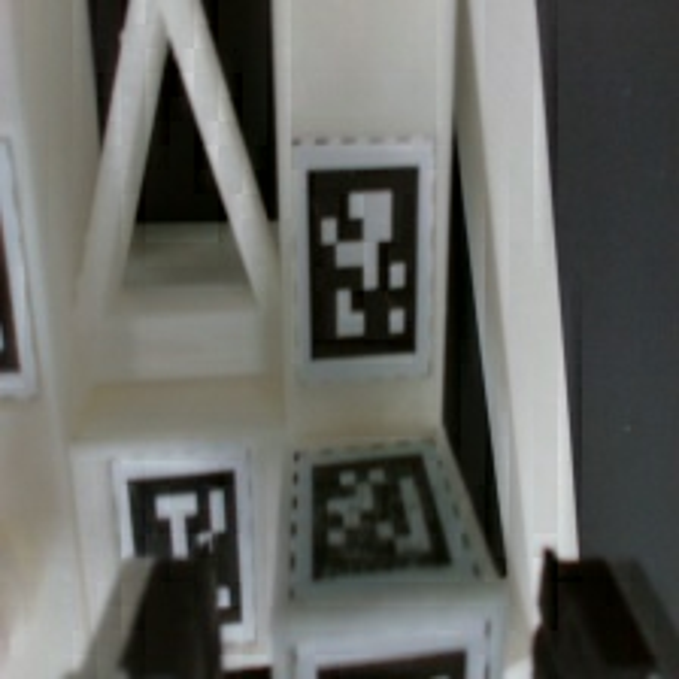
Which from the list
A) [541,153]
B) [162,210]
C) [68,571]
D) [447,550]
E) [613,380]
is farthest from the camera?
[613,380]

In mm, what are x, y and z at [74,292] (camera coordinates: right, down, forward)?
(-51, -4, 90)

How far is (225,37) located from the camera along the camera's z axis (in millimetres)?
169

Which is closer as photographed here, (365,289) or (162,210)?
(365,289)

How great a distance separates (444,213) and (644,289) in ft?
0.523

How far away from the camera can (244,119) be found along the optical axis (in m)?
0.175

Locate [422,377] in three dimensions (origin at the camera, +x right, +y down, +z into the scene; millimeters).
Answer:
(15, 5, 90)

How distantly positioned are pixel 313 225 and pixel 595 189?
15.3cm

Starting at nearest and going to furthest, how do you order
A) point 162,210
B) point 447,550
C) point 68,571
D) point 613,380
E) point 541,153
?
point 447,550, point 68,571, point 541,153, point 162,210, point 613,380

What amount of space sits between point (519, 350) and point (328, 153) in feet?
0.356

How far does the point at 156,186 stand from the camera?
17.6 cm

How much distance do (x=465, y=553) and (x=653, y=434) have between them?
0.627 ft

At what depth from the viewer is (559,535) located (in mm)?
183

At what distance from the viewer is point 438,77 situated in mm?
80

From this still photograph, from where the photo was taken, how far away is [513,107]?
5.90 inches

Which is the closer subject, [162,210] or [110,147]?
[110,147]

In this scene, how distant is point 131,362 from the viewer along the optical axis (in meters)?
0.094

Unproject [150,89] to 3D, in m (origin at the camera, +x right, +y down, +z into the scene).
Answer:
(-0.036, -0.025, 0.088)

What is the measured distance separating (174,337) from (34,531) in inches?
1.26

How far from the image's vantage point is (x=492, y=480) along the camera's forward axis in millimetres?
211

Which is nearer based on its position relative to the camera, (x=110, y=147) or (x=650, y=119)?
(x=110, y=147)

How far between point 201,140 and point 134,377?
3.60 inches

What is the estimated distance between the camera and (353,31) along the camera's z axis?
78mm
